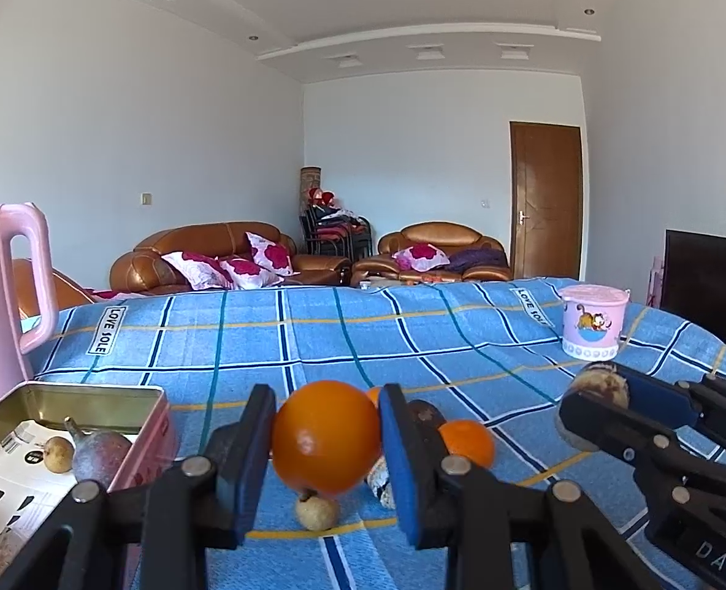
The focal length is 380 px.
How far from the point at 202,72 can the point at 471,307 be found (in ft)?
11.334

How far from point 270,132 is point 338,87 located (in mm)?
1210

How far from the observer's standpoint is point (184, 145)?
2.749m

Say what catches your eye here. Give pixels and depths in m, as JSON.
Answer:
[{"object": "pink cartoon cup", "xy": [592, 322], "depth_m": 0.415}, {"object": "blue checked tablecloth", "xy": [276, 347], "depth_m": 0.424}, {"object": "small brown fruit", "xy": [58, 454], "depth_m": 0.177}, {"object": "open pink tin", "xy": [30, 393], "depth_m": 0.218}, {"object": "passion fruit", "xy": [101, 457], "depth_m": 0.161}, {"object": "tangerine", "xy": [467, 442], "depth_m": 0.224}]

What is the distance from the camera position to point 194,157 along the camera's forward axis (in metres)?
2.869

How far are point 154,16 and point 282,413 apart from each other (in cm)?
351.1

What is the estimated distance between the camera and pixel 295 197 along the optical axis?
4514 mm

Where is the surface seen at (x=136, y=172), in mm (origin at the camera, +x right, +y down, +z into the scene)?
(-1669, -931, 2324)

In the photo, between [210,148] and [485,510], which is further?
[210,148]

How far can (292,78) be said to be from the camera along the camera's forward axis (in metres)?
4.184

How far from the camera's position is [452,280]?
2967 millimetres

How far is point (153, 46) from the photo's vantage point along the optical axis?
2199mm

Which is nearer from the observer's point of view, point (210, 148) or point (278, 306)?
point (278, 306)

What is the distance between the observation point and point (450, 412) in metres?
0.316

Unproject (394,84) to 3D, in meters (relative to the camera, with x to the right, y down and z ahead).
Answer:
(0.446, -2.607, 4.147)

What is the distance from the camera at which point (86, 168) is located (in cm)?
190.4

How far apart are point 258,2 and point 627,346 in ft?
11.694
